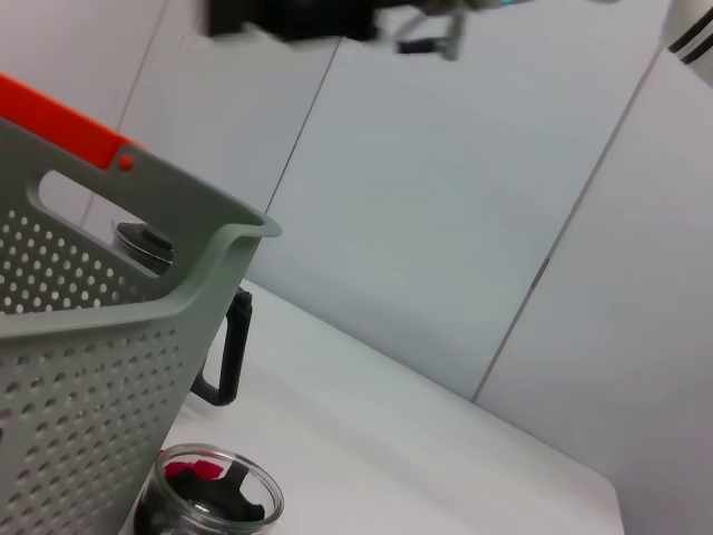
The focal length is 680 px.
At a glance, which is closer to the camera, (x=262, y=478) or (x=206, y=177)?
(x=262, y=478)

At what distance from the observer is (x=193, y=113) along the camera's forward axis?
0.988m

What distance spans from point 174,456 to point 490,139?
61.6 centimetres

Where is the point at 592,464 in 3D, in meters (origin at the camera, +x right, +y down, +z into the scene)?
(0.307, 0.243, 0.866)

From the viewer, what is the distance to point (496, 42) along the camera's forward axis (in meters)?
0.861

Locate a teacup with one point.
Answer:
[212, 507]

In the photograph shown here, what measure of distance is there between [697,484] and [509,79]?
1.795ft

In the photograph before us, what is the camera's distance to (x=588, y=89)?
83.5cm

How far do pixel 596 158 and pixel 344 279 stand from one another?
0.360 m

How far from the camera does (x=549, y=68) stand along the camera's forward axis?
2.774ft

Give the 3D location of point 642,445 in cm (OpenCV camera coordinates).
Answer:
(36.2, 21.4, 84.6)

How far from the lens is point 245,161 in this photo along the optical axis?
97.2 centimetres

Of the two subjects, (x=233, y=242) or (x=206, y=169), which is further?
(x=206, y=169)

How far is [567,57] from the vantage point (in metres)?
0.839

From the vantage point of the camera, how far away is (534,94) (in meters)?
0.853

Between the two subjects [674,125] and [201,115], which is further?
[201,115]

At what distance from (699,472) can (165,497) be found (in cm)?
71.0

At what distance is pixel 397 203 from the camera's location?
91.5 cm
